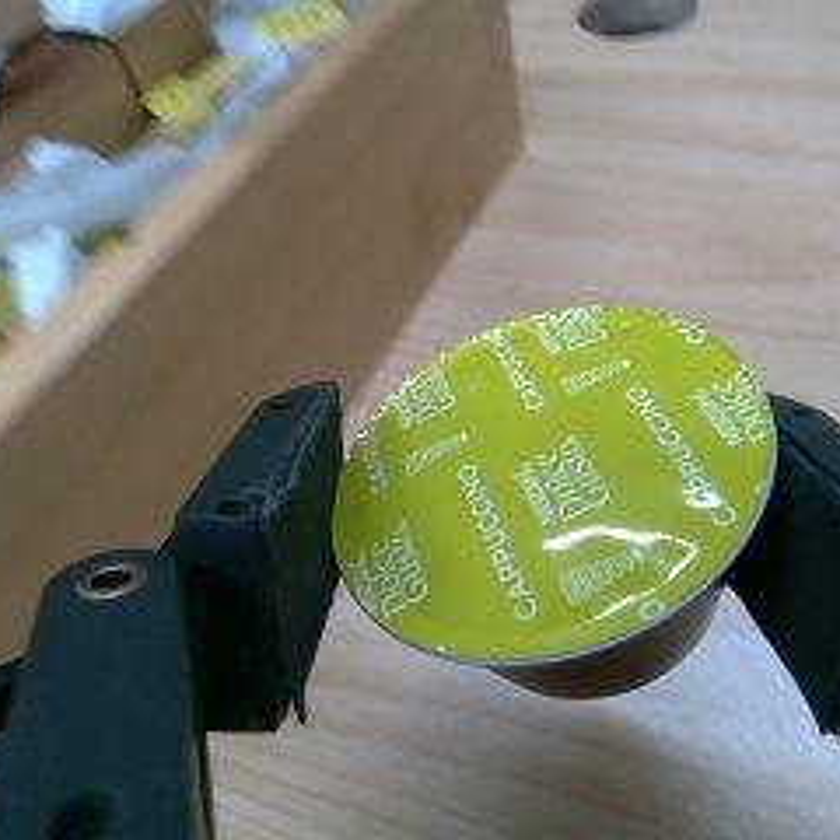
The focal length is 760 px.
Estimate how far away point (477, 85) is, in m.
0.228
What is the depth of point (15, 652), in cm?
12.2
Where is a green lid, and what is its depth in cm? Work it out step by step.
Pixel: (561, 463)
Opposite edges: (352, 587), (756, 385)
Size in pixels = sqrt((756 - 352)^2 + (587 - 385)^2) = 452 px
Actual size ≈ 4.6 cm
Distance from the camera = focal length * actual size / size in pixels = 760 * 4.6 / 452 = 7.7 cm
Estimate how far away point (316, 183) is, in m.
0.168
